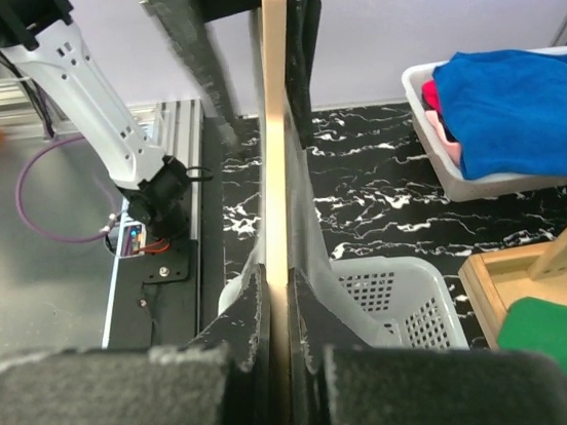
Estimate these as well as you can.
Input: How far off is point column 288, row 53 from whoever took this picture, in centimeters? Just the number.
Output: 15.2
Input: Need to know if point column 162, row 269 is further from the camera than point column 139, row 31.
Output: no
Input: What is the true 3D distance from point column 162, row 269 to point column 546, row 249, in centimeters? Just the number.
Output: 53.6
